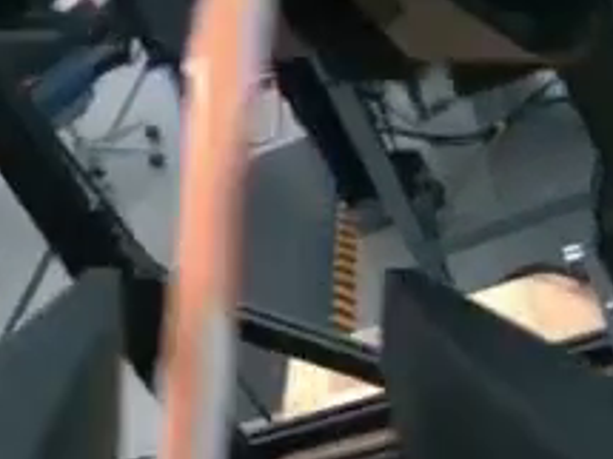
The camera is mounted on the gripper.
Input: For this photo, is point (463, 352) or point (480, 258) closer to the camera? Tell me briefly.
Output: Going with point (463, 352).
Input: What is the distance between the camera and point (38, 246)? I need it in m. Answer in a sentence.
Output: Point (38, 246) sits about 3.82 meters away.
Input: Along the optical axis, what's the offset from point (352, 451) to point (141, 101)? I need it in m. Tell me briefly.
Output: Estimated 3.64 meters.
Input: What depth does the camera see point (332, 155) at? I need it in m. Tell me briefly.
Output: Depth: 2.39 meters.
Input: camera to point (557, 158) distance pls
I need it in m. Answer in a sentence.
Output: Its depth is about 2.21 meters.
